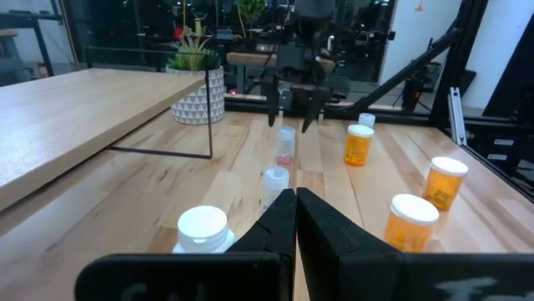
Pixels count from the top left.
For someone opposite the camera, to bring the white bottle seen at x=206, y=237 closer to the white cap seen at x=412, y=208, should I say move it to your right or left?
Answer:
left
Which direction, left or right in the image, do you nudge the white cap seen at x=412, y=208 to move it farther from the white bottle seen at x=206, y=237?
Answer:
right
